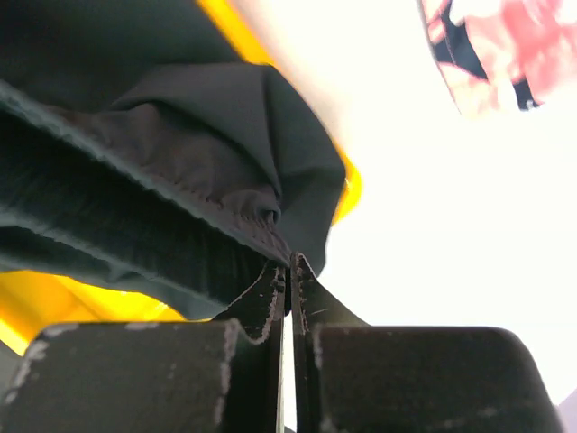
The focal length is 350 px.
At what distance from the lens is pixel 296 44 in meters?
0.254

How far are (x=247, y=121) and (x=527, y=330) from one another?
12.63 inches

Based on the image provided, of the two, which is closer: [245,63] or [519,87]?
[245,63]

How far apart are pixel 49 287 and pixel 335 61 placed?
0.277m

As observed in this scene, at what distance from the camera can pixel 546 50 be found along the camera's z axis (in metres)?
0.204

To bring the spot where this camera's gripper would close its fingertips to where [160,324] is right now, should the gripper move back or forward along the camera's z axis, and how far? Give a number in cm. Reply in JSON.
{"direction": "back", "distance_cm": 11.4}

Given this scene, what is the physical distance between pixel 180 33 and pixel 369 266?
21.9cm

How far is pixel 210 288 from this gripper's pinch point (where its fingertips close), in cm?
5.1

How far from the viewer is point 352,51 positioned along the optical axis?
0.843 feet

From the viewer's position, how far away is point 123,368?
0.032 m

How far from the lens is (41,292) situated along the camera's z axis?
260mm

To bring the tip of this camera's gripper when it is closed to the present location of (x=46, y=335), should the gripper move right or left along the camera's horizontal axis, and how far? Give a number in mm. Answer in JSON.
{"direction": "left", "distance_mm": 23}

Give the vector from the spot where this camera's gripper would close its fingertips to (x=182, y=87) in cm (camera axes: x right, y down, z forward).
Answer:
(-5.5, -8.4, 3.1)

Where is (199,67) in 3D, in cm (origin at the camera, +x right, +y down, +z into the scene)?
(-5.0, -8.2, 19.0)

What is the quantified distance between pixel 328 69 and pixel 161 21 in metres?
0.120

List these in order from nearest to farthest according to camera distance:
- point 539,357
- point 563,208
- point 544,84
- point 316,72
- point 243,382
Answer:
point 243,382, point 544,84, point 316,72, point 563,208, point 539,357

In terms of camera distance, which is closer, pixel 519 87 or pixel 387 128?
pixel 519 87

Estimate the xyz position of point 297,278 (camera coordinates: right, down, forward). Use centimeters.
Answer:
(0.1, 1.8, 10.9)

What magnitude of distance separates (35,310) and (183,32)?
0.215m

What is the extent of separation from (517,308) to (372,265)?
144 mm

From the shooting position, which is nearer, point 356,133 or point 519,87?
point 519,87

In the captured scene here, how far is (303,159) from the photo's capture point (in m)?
0.194

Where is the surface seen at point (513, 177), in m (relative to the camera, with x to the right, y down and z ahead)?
(0.181, -0.034, 0.287)

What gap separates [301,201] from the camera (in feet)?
0.619

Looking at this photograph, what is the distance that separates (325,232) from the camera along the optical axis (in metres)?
0.192

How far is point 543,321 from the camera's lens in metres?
0.323

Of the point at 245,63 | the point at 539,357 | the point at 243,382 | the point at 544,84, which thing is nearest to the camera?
the point at 243,382
